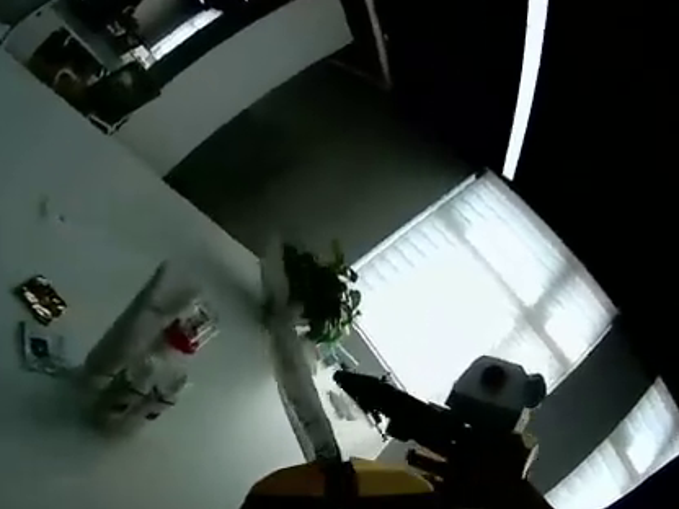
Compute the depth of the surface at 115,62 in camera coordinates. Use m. 1.94 meters
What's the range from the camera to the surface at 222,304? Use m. 0.88 meters
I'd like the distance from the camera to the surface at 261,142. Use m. 3.53 meters
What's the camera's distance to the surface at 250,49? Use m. 2.49 meters
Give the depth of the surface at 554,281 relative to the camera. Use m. 2.38 meters
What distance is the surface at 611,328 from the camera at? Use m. 2.06 meters
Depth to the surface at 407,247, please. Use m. 2.82 meters
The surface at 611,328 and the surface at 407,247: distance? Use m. 1.87 meters
